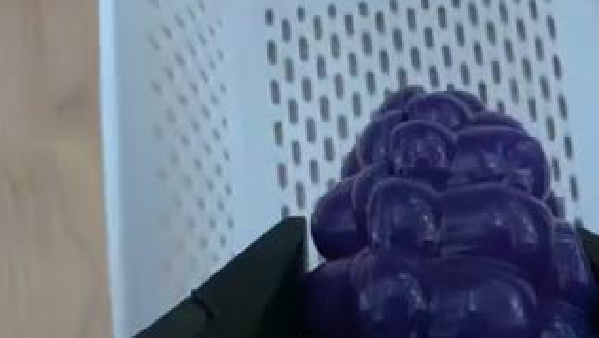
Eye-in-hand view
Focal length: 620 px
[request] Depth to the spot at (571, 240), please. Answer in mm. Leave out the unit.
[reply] 82
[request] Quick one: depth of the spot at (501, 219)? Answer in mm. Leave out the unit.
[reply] 77
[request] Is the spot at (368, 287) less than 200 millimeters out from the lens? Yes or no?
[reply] yes
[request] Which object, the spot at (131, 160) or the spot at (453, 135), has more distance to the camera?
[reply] spot at (131, 160)
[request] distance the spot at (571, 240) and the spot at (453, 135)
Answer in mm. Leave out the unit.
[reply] 23
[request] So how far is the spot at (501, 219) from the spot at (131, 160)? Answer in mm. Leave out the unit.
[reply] 85
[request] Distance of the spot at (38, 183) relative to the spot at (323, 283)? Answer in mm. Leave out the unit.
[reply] 169
